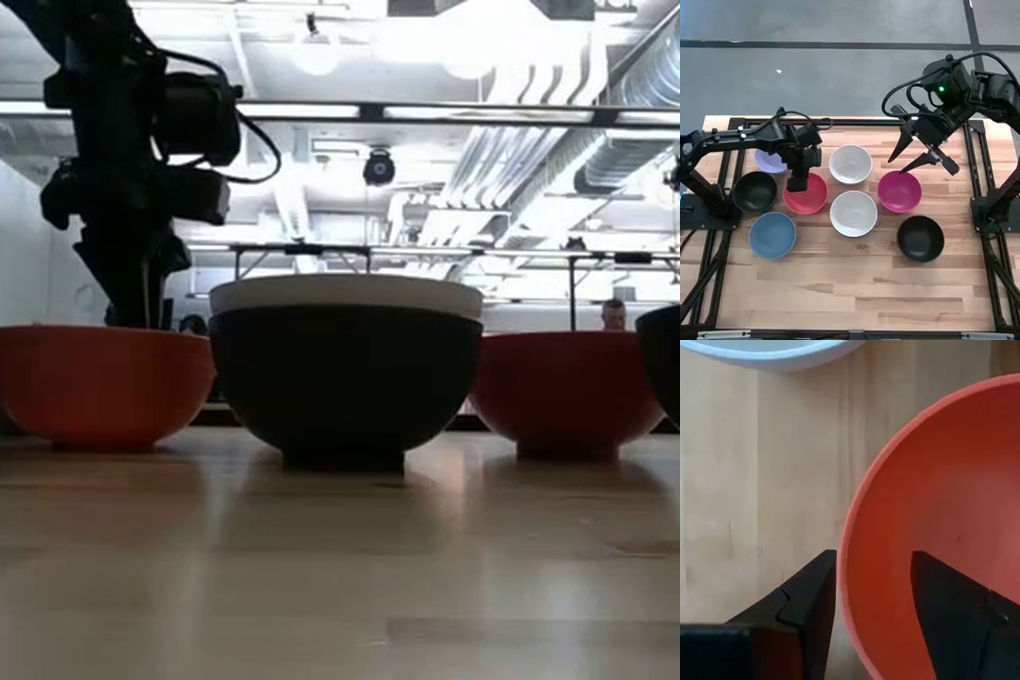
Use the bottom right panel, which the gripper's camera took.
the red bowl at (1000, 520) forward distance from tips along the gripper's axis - 0.071 m.
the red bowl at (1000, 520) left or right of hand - Right.
